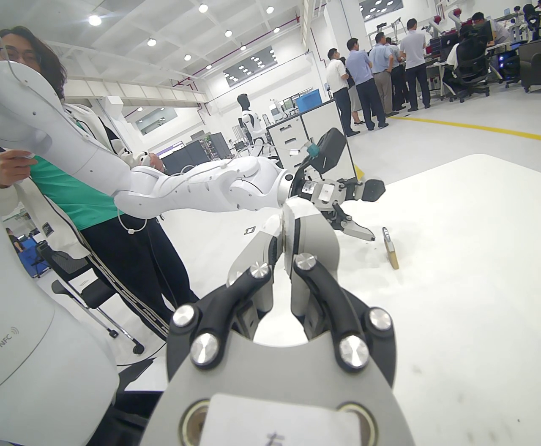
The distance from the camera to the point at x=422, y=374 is 0.188 m.
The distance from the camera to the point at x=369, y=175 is 2.273 m.
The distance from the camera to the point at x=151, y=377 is 0.660 m.
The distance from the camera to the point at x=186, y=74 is 5.428 m.
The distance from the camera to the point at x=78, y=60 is 3.412 m.
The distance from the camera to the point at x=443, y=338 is 0.206 m.
